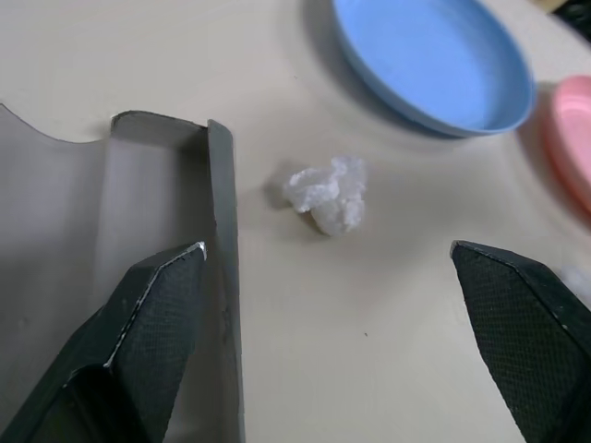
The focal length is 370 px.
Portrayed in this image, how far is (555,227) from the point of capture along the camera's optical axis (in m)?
0.28

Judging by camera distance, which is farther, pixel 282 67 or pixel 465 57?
pixel 465 57

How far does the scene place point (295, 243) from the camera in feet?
0.67

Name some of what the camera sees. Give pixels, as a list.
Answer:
- case wall (220, 278)
- blue plate (434, 55)

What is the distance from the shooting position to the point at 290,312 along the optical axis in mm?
186

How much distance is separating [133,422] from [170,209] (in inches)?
5.37

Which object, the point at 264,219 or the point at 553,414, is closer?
the point at 553,414

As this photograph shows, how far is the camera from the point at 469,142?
11.48 inches

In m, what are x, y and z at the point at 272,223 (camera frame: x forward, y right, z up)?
(0.204, -0.013, 0.000)

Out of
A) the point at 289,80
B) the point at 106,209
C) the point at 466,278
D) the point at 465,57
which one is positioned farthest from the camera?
the point at 465,57

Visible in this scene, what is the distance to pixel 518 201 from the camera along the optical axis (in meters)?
0.28

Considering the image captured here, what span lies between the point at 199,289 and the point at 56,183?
4.81 inches

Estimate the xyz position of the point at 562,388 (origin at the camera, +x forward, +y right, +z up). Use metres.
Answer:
(0.060, 0.045, -0.028)

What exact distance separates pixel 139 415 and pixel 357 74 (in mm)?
264

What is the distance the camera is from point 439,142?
0.915ft

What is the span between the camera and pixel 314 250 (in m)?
0.21

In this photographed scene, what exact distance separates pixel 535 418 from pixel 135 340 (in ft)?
0.24

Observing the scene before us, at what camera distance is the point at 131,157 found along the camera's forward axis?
7.54 inches
